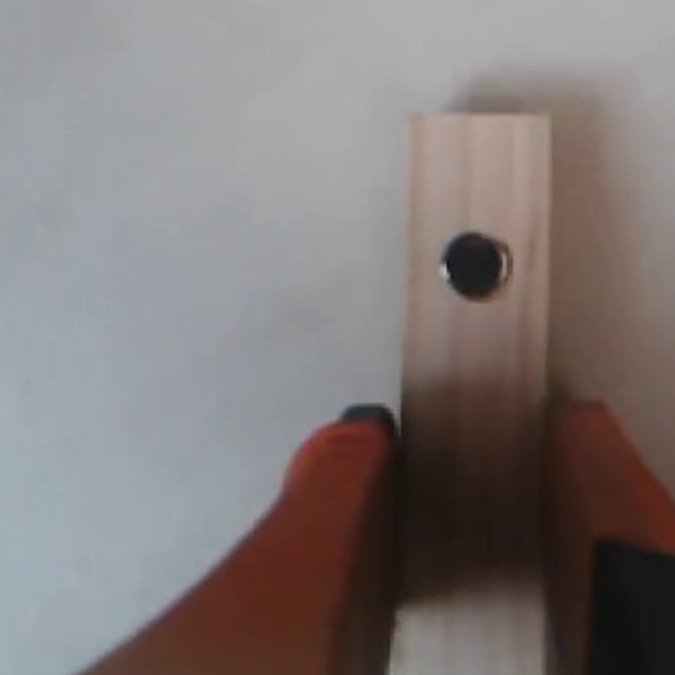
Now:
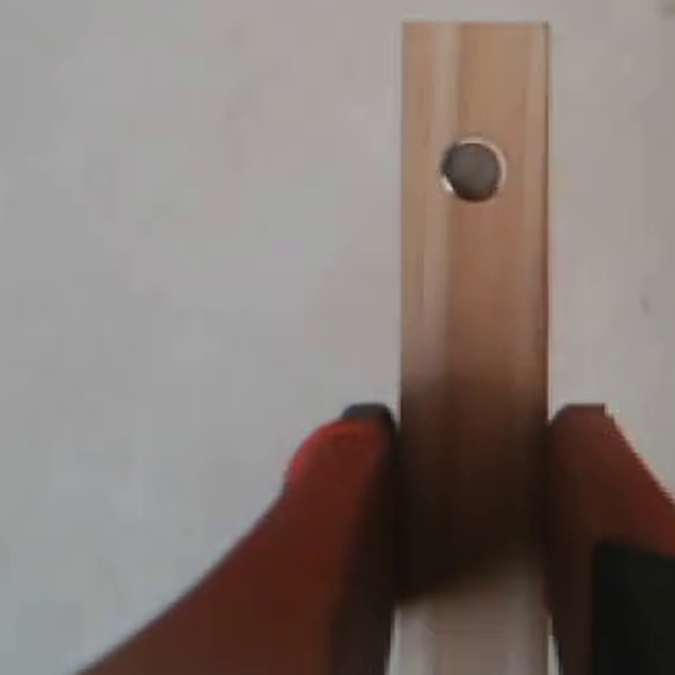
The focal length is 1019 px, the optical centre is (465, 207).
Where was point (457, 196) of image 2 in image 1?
moved
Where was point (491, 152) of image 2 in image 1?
moved
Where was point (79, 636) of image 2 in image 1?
out of view
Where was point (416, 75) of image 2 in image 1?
moved
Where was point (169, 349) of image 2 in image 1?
out of view
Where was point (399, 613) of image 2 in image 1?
on the gripper
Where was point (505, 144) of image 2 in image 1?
moved
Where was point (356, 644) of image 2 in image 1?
on the gripper
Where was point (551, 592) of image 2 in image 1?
on the gripper
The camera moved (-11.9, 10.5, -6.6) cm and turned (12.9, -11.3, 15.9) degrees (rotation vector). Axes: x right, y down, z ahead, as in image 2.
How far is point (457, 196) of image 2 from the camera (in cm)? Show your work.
Same point in image 1: it moved, so can't triangulate
Estimated depth ≈ 10.3 cm
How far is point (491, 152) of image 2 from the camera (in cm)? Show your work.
Same point in image 1: it moved, so can't triangulate
Estimated depth ≈ 10.3 cm
